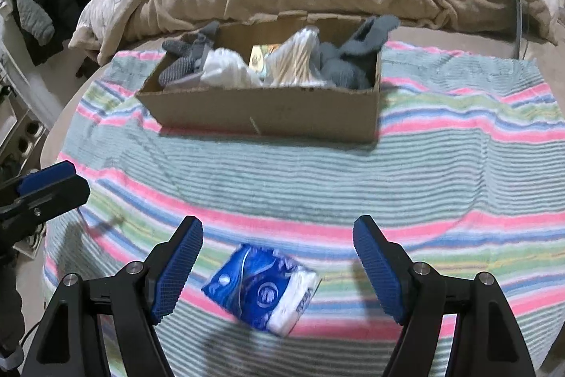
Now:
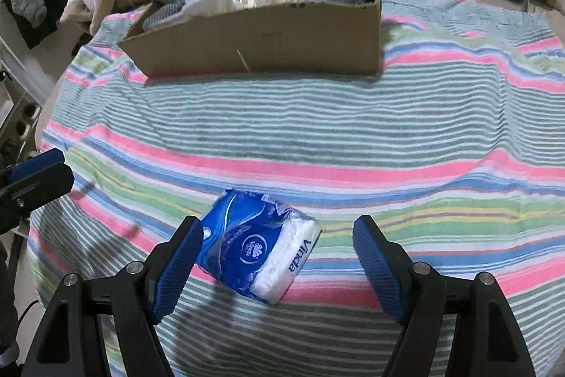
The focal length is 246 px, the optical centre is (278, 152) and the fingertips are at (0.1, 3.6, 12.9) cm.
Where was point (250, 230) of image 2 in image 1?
[264, 279]
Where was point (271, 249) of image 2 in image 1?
[281, 295]
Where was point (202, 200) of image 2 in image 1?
[219, 249]
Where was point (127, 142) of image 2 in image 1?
[145, 190]
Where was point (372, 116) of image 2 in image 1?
[367, 184]
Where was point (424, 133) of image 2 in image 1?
[410, 198]
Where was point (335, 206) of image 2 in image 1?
[333, 259]
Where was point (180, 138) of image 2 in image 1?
[197, 193]
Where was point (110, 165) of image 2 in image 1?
[128, 210]
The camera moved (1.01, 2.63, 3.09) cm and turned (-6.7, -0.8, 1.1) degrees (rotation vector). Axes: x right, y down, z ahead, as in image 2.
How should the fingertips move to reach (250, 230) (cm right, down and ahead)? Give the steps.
In image 1: (264, 279)
Lens distortion: large, but it mostly cancels out here
Corrected for the turn = (264, 279) rotated by (6.7, 0.8, -1.1) degrees = (270, 245)
Disparity in x = 270 − 250 = 20 px
Pixels from centre = 270 − 278 = -8 px
Depth = (focal length × move right − pixels from centre × move ahead) ÷ disparity = (246 × 1.01 − (-8) × 3.09) ÷ 20 = (248.46 − (-24.72)) ÷ 20 = 273.18 ÷ 20 = 13.7 cm
Right of the camera ≈ -1.6 cm
Down from the camera ≈ 4.5 cm
From the fingertips = (right, down, depth) − fingertips = (-1.6, 4.5, 13.7) − (0.1, 3.6, 12.9) = (-1.7, 0.9, 0.8) cm
Between the fingers? maybe
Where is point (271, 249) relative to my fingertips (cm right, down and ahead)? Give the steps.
In image 1: (281, 295)
Lens distortion: too large to triangulate
Depth by eye ≈ 12.4 cm
Right of the camera ≈ -0.4 cm
Down from the camera ≈ 5.1 cm
From the fingertips = (right, down, depth) − fingertips = (-0.4, 5.1, 12.4) − (0.1, 3.6, 12.9) = (-0.5, 1.5, -0.5) cm
Between the fingers? maybe
